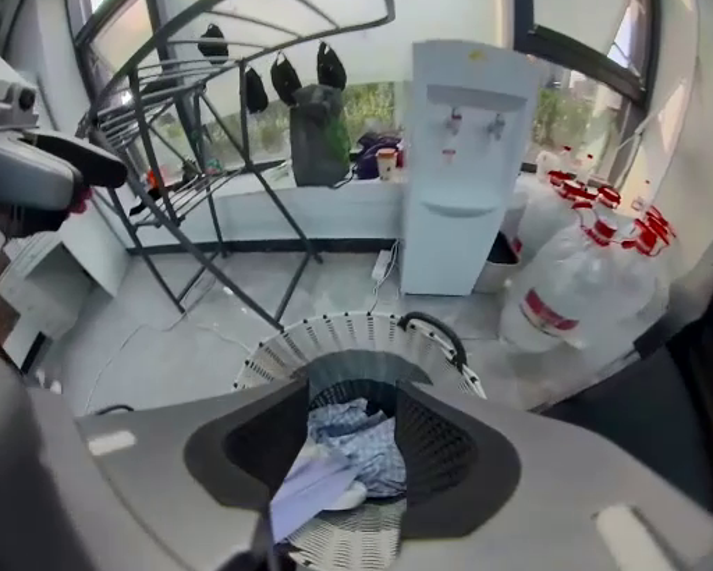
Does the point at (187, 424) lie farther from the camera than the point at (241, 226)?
no
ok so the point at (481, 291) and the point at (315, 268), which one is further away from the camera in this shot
point at (315, 268)
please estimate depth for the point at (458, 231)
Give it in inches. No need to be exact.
24
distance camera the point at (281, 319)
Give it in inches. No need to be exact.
34
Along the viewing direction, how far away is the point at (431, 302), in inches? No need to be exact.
33
